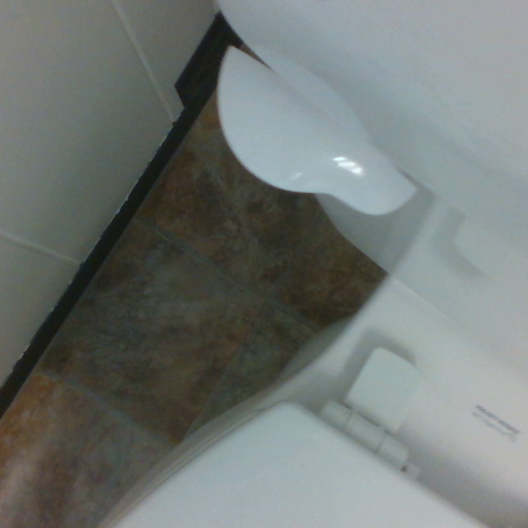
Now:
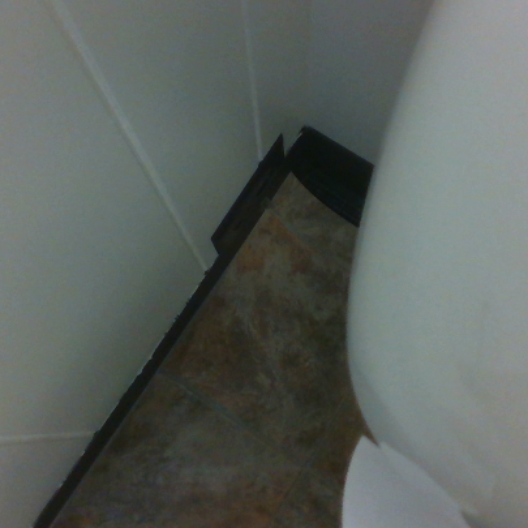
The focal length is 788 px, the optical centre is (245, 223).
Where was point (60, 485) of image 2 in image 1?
[52, 310]
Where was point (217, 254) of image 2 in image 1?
[182, 106]
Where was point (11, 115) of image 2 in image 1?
out of view
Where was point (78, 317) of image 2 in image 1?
[57, 129]
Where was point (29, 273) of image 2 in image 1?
[11, 66]
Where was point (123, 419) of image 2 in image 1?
[105, 259]
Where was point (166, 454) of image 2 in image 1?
[145, 291]
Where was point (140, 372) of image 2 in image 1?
[118, 213]
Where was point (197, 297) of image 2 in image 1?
[168, 149]
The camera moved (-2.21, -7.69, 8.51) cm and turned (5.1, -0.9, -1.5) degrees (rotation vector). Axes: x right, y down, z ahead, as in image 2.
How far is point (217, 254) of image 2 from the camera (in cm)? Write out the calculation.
Match in image 1: (182, 106)
Lens distortion: small
Without the rotation = (182, 106) rotated by (-5.1, 0.9, 1.5) degrees = (197, 176)
Disparity in y = 176 - 254 = -78 px
Pixels from centre = 176 - 223 = -47 px
Depth = (focal length · move down - pixels from centre · move ahead) / disparity = (788 · (-7.69) - (-47) · 8.51) / (-78) = (-6059.72 - (-399.97)) / (-78) = -5659.75 / (-78) = 72.6 cm
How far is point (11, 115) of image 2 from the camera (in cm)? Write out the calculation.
Match in image 1: out of view, so can't triangulate
Depth by eye ≈ 29.4 cm
